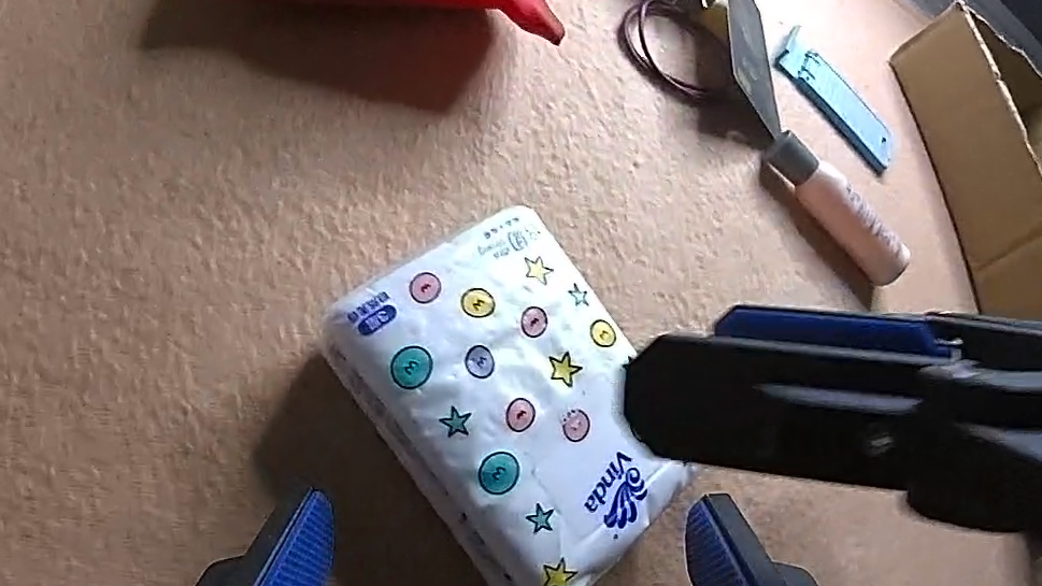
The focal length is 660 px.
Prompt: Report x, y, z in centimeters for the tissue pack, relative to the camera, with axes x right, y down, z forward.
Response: (-0.2, 1.8, 12.2)

